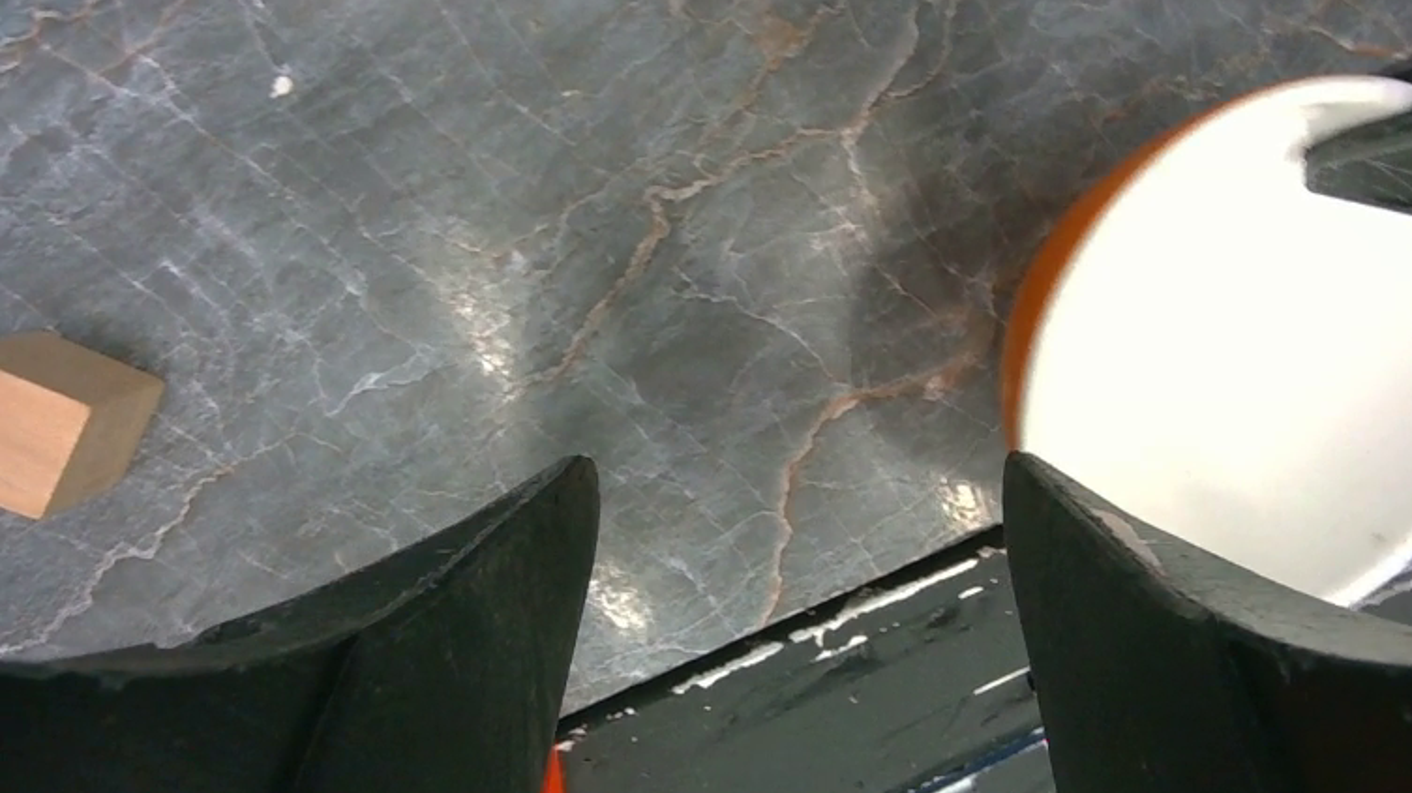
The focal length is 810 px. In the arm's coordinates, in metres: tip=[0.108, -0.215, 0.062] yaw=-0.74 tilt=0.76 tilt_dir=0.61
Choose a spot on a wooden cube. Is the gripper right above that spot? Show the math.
Wooden cube: pixel (79, 400)
Where the gripper would land: (756, 418)
Error right in the image ≈ -0.132 m
Error up in the image ≈ 0.014 m
Image right, in the arm's axes = (cos(yaw), sin(yaw)) = (cos(-0.74), sin(-0.74)) = (0.738, -0.674)
Image up, in the arm's axes = (-sin(yaw), cos(yaw)) = (0.674, 0.738)
Move = error right × image right + error up × image up = -0.132 × (0.738, -0.674) + 0.014 × (0.674, 0.738) = (-0.088, 0.099) m
Goal = tip + move = (0.108, -0.215) + (-0.088, 0.099) = (0.020, -0.116) m
Length of the move = √((-0.088)² + 0.099²) = 0.132 m
Lined up (within 0.02 m)? 0.132 ≥ 0.02, so no
